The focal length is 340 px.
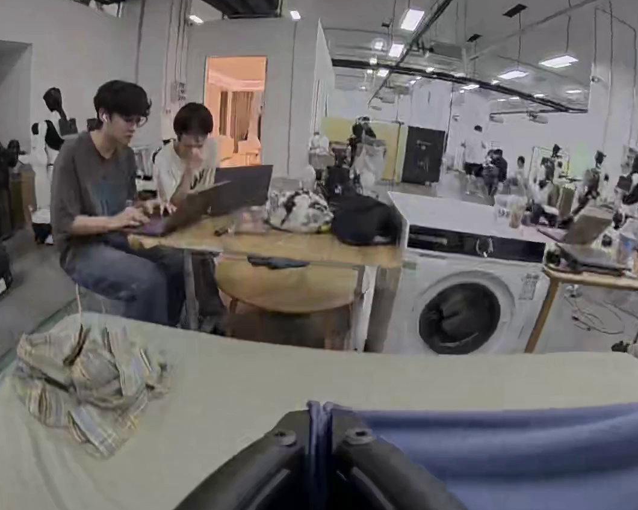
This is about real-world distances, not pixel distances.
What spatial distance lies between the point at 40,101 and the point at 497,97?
844.9 centimetres

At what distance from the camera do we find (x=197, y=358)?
80.0cm

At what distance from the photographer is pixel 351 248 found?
47.16 inches

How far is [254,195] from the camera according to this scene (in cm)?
145.2

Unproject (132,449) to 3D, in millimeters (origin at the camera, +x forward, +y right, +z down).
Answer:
(506, -344, 359)

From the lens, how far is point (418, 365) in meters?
0.863

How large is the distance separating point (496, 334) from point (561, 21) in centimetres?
735.3

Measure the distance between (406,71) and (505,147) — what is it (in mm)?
2789

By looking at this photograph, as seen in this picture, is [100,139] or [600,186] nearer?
[100,139]

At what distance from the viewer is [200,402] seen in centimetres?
66.0

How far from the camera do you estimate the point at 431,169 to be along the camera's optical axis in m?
6.940

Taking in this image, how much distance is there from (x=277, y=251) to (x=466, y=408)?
2.441ft

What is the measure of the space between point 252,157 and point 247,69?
1605mm

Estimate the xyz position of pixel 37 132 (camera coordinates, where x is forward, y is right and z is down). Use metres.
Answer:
(2.307, -2.565, -1.141)

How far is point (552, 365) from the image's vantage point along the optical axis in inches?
33.46

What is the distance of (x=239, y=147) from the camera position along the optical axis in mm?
6021

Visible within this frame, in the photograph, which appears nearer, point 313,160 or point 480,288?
point 480,288

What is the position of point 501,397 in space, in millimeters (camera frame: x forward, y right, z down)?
(731, 458, 354)

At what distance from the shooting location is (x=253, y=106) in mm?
5734

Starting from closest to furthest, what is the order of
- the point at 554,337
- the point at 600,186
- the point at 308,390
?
the point at 308,390
the point at 554,337
the point at 600,186

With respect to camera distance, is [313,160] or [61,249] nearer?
[61,249]

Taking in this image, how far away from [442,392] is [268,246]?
28.13 inches

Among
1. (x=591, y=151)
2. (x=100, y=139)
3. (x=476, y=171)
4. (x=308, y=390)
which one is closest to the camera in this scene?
(x=308, y=390)
